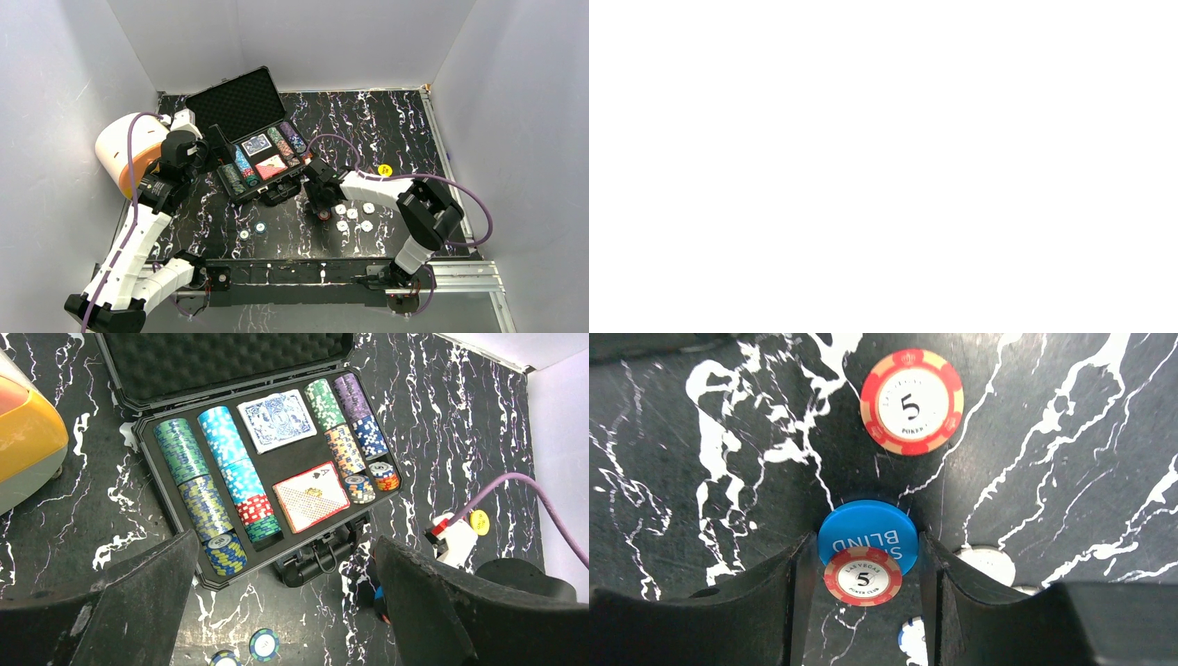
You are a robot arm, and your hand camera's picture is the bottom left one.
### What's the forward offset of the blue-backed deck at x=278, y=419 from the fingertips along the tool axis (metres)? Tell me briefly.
0.243 m more.

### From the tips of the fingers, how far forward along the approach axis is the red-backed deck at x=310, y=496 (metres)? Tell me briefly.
0.169 m ahead.

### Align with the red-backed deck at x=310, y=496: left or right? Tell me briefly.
Hmm, right.

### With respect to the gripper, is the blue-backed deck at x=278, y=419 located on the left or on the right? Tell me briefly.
Easy: left.

